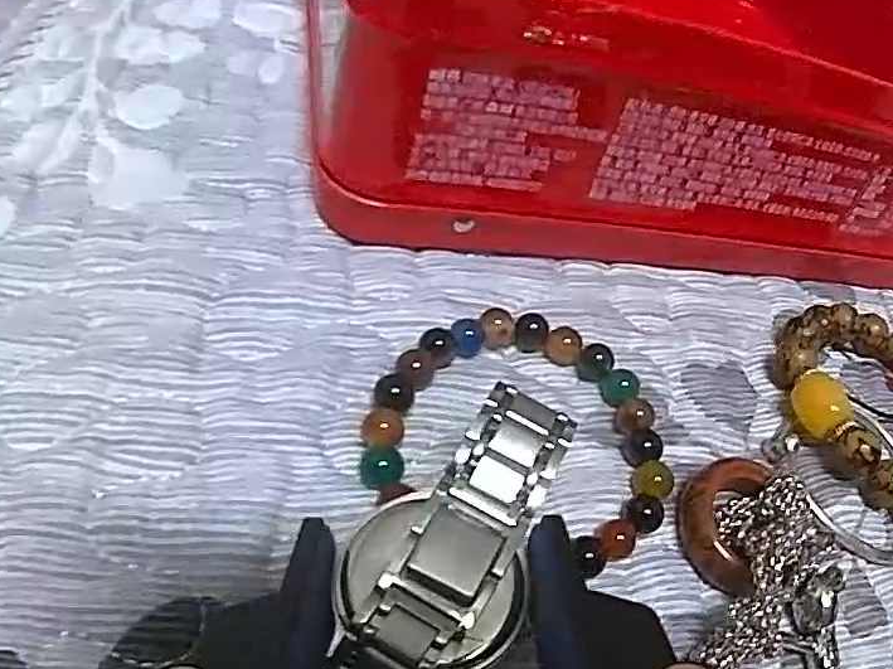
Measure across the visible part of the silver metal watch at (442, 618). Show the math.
Real size ≈ 2.9 cm
Edge pixels: (354, 536), (491, 664)
Apparent size = √((491 - 354)² + (664 - 536)²) = 187 px
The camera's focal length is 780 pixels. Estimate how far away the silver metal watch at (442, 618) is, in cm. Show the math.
Depth = focal length × real size / apparent size = 780 × 2.9 / 187 = 12.1 cm
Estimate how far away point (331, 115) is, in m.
0.165
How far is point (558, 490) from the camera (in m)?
0.145
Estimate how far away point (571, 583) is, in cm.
10.1
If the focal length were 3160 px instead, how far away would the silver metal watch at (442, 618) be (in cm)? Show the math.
Depth = focal length × real size / apparent size = 3160 × 2.9 / 187 = 49.0 cm
